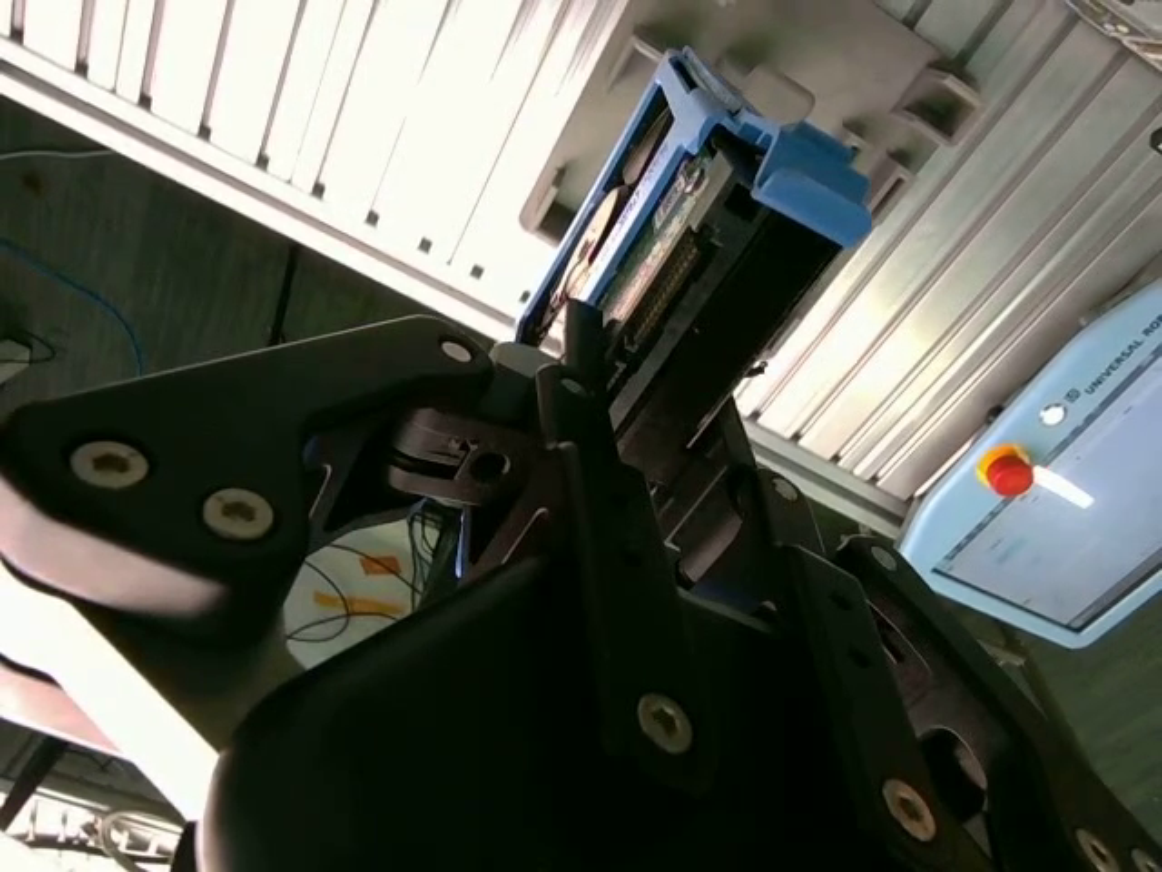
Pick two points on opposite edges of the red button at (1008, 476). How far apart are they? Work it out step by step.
Physical size ≈ 2.9 cm
Edge pixels: (990, 483), (1031, 469)
Size in the image = sqrt((1031 - 990)^2 + (483 - 469)^2) = 43 px
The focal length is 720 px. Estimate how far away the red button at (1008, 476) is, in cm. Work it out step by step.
Distance = focal length * physical size / size in the image = 720 * 2.9 / 43 = 48.6 cm
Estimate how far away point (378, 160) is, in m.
0.48
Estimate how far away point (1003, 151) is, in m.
0.45
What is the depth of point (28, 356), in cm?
151.9
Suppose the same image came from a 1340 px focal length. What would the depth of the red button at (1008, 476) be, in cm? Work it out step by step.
Distance = focal length * physical size / size in the image = 1340 * 2.9 / 43 = 90.4 cm
